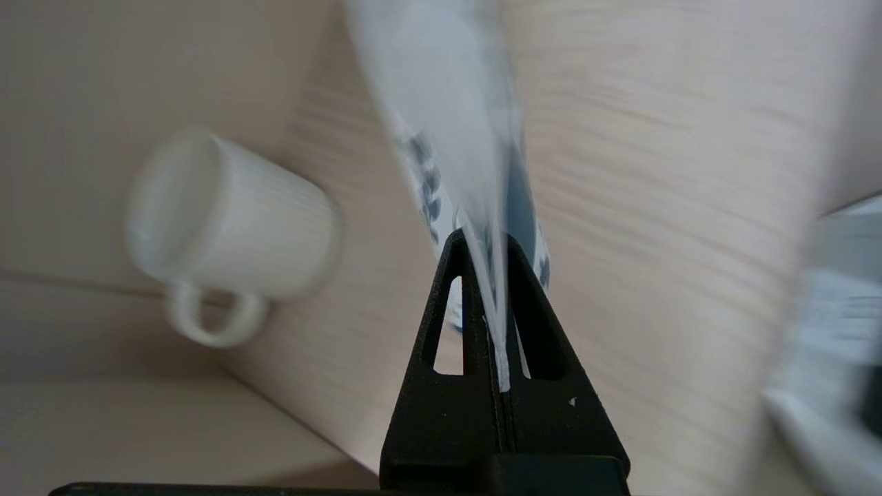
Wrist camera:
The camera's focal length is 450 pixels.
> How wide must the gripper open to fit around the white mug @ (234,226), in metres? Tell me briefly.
The white mug @ (234,226) has a width of 0.127 metres.
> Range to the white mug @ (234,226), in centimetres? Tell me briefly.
The white mug @ (234,226) sits 26.2 centimetres from the camera.
